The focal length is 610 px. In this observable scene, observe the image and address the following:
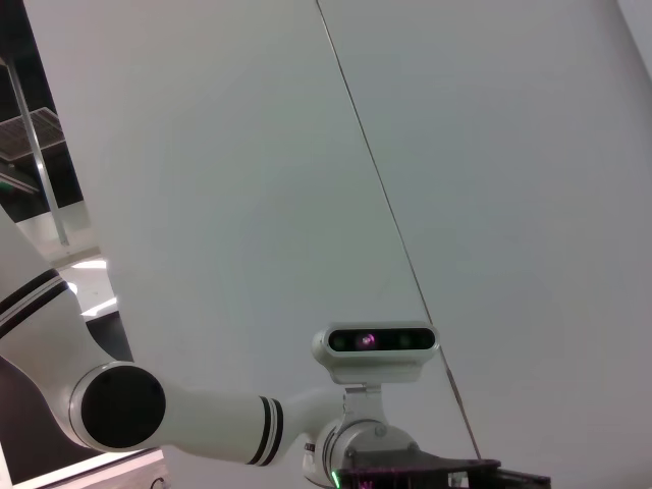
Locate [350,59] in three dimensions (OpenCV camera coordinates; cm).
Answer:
(2.4, -25.0, 82.9)

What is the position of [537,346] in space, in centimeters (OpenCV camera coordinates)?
(25.7, 12.7, 78.0)

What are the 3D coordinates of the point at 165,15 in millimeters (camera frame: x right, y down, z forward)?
(-227, -313, 843)

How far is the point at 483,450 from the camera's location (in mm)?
762

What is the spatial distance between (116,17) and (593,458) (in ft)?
2.75

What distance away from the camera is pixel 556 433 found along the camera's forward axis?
2.502 ft

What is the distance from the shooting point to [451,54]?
0.82m

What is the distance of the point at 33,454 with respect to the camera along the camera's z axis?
3209 mm

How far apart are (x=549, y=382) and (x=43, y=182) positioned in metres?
3.47

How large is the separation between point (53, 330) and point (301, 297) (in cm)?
39.7

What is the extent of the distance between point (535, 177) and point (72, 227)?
321.1cm

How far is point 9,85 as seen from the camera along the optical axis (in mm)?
3404

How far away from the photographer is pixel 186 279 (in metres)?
0.81

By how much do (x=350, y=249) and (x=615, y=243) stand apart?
336 millimetres

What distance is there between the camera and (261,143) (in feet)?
2.71

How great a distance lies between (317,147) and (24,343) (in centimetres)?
48.0

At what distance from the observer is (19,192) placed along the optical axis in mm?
3634

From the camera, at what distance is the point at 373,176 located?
0.81 metres
